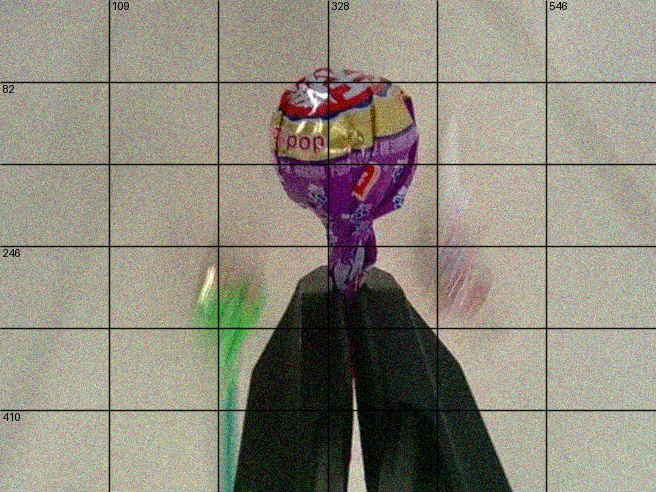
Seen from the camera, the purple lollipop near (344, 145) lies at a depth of 71 millimeters.
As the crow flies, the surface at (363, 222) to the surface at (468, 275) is 124 millimeters.
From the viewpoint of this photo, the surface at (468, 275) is 184 millimeters away.
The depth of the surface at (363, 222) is 77 millimeters.
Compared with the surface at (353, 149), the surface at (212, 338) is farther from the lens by 94 millimeters.
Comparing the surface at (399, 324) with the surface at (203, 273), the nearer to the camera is the surface at (399, 324).
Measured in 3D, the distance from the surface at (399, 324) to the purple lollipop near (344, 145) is 33 millimeters.
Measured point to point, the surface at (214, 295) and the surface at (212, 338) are 18 millimeters apart.
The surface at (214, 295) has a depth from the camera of 169 millimeters.
